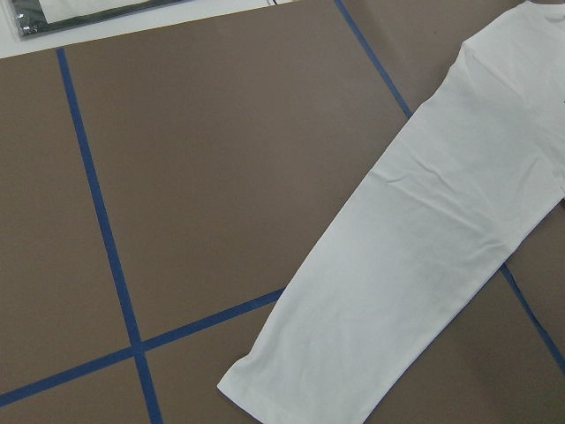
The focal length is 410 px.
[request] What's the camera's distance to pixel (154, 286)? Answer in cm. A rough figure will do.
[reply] 42 centimeters.
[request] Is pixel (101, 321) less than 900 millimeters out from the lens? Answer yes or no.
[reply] Yes.
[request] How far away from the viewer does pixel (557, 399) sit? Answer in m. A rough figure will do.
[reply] 0.42 meters.
